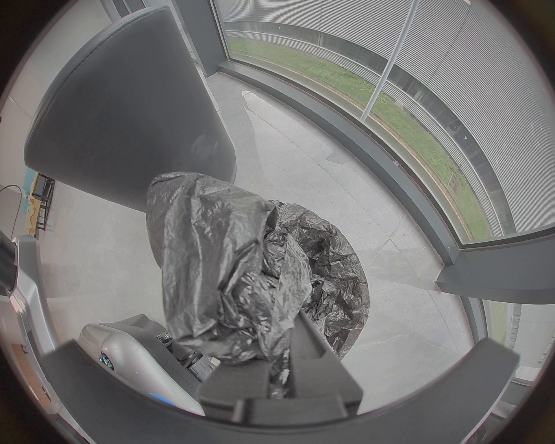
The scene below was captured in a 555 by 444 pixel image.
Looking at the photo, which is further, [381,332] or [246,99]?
[246,99]

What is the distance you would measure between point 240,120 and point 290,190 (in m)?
0.342

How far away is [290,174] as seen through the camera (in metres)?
0.434

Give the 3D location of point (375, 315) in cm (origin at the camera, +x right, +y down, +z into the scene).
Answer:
(29.5, 27.5, 35.1)

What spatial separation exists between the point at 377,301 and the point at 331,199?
33.3cm

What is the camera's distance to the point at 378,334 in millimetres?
337

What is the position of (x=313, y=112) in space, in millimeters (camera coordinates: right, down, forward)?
(126, -369, 424)

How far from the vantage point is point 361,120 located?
1.280 feet

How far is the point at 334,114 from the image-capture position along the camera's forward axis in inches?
16.23

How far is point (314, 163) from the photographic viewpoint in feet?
1.416

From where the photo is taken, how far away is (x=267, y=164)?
44.7 centimetres

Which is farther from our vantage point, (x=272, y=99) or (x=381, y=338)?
(x=272, y=99)

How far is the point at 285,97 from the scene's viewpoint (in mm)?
458

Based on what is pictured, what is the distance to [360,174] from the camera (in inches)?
16.29

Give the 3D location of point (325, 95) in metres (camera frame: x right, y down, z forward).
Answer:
(0.176, -0.448, 0.415)

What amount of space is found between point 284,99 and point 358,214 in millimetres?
493

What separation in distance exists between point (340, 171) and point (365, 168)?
3.55 inches

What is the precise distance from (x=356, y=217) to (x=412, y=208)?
0.197 meters

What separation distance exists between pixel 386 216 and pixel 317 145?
308mm

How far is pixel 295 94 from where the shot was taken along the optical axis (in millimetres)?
443
